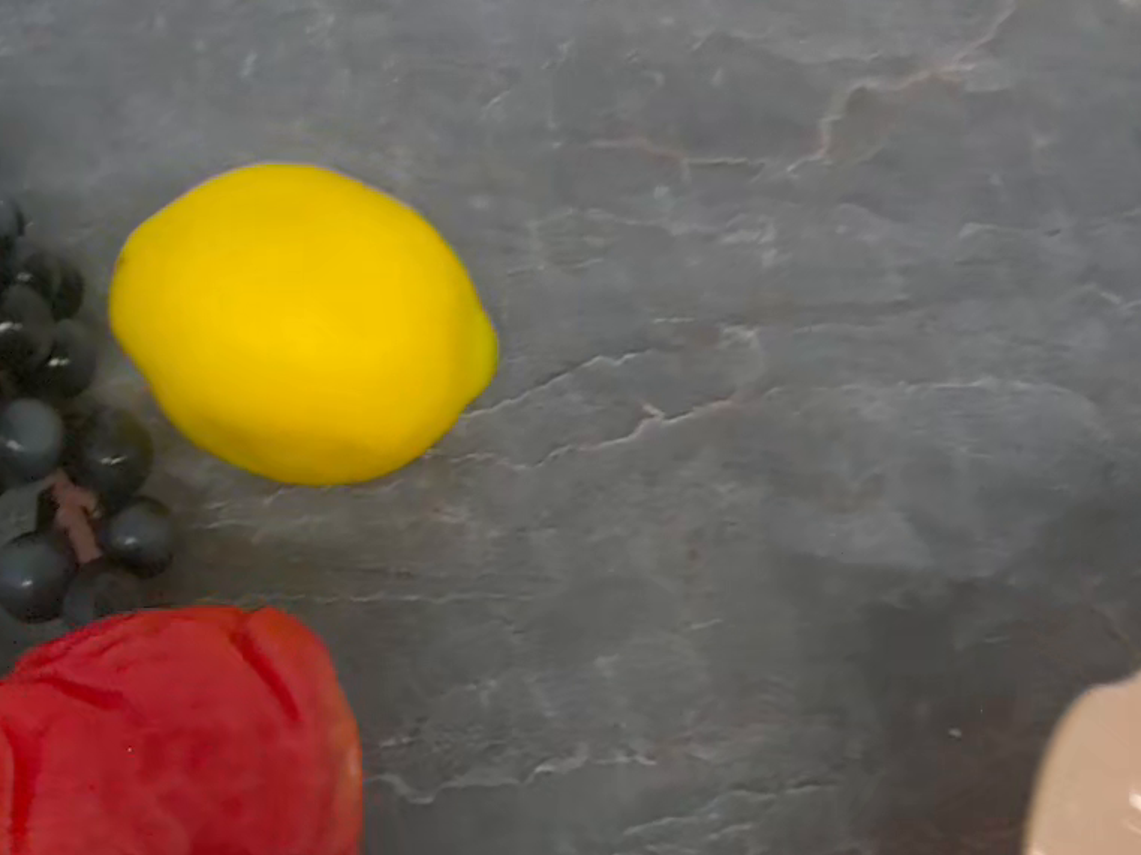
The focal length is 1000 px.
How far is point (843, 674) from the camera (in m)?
0.25
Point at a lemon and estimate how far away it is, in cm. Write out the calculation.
Position in the image: (303, 330)
Edges: (208, 181), (399, 468)
Apparent size = √((399 - 208)² + (468 - 181)²) = 345 px
Physical size ≈ 7.4 cm
Depth = focal length × physical size / apparent size = 1000 × 7.4 / 345 = 21.4 cm
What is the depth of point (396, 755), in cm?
23.1
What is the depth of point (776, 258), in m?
0.31
